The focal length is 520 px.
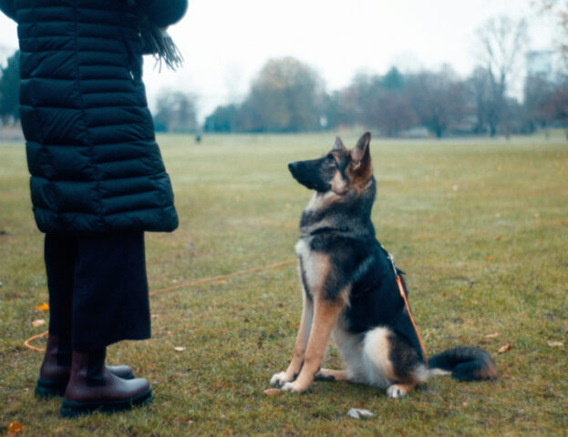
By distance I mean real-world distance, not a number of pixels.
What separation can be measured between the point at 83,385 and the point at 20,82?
1.78 metres

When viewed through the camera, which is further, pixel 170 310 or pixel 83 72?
pixel 170 310

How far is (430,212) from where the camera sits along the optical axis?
11734 millimetres

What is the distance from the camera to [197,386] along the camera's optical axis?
3.67m

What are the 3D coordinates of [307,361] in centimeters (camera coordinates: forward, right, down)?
(358, 16, 98)

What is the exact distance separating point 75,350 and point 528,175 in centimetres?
1873

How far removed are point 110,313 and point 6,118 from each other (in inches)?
693

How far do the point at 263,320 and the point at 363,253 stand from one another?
6.16ft

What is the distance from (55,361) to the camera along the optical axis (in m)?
3.33

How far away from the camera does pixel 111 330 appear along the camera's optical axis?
2973mm

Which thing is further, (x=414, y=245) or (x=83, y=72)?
(x=414, y=245)

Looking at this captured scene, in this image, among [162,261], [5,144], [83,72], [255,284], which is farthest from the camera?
[5,144]

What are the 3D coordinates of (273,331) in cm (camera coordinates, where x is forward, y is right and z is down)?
(481, -10, 104)

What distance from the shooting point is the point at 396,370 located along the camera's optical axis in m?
3.45

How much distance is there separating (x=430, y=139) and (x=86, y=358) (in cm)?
6001

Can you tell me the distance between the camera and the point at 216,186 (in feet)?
59.5

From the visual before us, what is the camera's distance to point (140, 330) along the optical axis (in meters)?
3.04

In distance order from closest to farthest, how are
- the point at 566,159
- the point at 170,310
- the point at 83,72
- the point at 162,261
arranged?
the point at 83,72 → the point at 170,310 → the point at 162,261 → the point at 566,159

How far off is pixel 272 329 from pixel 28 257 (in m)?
4.71

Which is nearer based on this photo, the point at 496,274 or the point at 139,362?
the point at 139,362

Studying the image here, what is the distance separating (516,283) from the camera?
6047 mm

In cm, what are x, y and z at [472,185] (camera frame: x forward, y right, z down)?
(1667, 600, -106)

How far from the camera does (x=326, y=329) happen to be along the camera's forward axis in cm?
352
